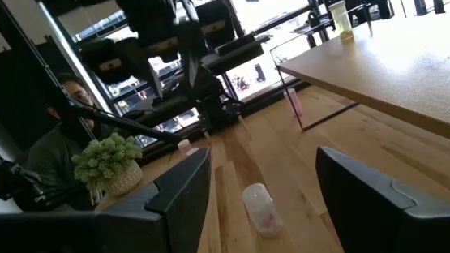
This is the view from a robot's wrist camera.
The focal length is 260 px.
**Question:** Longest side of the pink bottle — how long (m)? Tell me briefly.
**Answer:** It's about 0.068 m long.

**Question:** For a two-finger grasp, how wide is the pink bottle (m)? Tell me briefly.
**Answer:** It's about 0.035 m across.

